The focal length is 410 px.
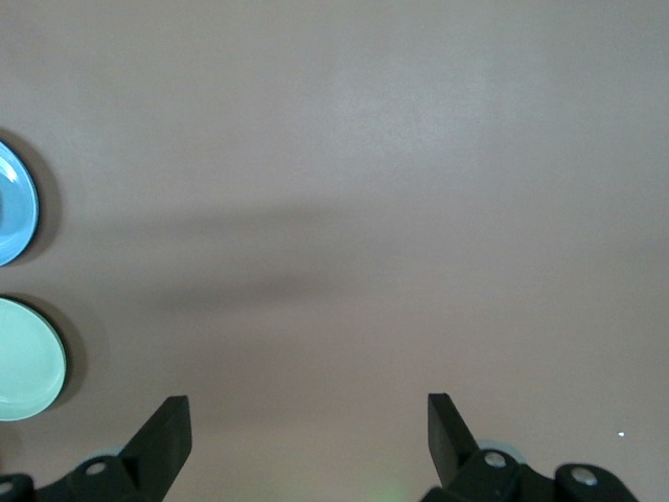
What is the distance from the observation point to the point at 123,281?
58.5cm

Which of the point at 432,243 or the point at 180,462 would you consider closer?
the point at 180,462

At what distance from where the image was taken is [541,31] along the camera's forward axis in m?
0.50

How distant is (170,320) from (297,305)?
190mm

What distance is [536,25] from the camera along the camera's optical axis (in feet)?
1.64

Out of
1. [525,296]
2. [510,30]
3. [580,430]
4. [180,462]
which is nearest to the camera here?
[180,462]

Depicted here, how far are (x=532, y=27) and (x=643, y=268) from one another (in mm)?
365

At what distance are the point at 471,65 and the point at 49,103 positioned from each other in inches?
21.80

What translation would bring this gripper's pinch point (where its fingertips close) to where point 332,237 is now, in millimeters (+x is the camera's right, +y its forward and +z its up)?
(5, 402, 80)

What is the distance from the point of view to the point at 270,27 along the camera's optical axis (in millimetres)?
506

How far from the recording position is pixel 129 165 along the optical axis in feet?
1.79

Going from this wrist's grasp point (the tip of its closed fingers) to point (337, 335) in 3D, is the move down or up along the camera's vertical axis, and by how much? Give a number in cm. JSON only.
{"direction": "down", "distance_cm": 6.2}

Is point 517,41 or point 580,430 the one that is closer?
point 517,41

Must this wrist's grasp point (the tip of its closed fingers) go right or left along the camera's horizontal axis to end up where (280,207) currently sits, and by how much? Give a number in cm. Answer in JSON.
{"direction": "left", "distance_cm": 6.7}

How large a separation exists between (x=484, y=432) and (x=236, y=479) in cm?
40.8

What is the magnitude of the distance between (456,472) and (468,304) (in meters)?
0.50

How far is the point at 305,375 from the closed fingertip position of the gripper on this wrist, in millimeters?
470

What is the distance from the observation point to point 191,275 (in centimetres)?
58.1

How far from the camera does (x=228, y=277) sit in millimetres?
581

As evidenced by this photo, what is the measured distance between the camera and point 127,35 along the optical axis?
0.51 meters

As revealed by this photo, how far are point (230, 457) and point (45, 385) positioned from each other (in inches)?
12.06

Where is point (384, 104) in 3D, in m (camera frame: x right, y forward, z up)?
(0.061, 0.525, 0.193)

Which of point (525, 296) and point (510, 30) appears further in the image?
point (525, 296)

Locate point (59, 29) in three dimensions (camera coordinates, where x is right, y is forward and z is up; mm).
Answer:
(-353, 509, 283)

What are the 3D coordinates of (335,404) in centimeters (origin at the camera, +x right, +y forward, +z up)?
(-0.3, 62.5, -23.5)

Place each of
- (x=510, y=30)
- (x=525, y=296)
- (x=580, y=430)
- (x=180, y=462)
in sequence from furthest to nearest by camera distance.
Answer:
1. (x=580, y=430)
2. (x=525, y=296)
3. (x=510, y=30)
4. (x=180, y=462)

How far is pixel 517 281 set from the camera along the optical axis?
57.6 cm
